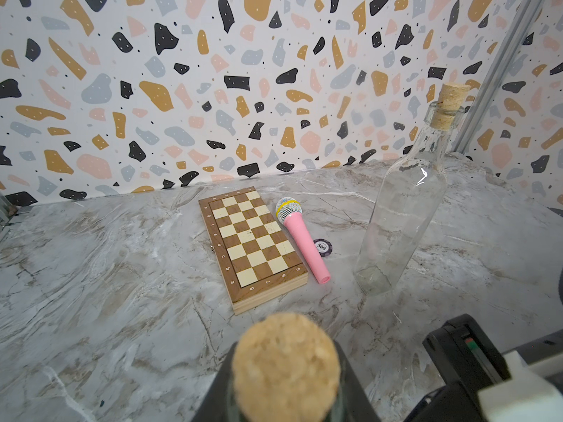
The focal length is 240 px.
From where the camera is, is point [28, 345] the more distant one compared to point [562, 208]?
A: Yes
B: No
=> B
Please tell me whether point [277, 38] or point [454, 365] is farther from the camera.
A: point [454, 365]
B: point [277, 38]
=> B
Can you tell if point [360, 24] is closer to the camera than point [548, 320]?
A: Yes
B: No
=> B
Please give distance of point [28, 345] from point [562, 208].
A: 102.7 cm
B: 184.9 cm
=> A
